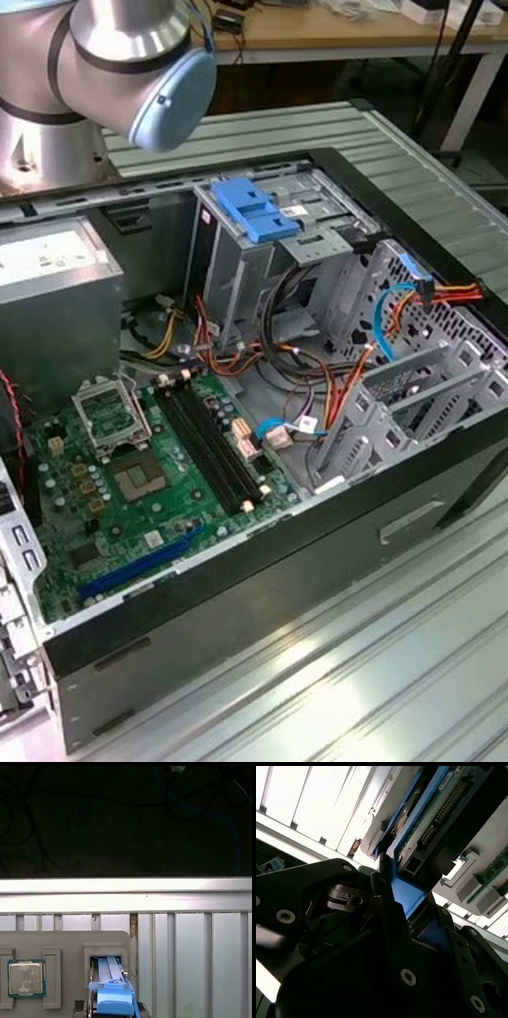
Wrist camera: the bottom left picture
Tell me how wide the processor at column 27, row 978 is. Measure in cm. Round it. Approx. 4 centimetres.
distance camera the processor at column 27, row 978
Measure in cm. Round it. Approx. 26 centimetres.
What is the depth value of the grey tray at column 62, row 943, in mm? Approx. 273 millimetres.
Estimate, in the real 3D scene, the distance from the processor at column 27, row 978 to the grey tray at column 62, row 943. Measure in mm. Approx. 49 millimetres.
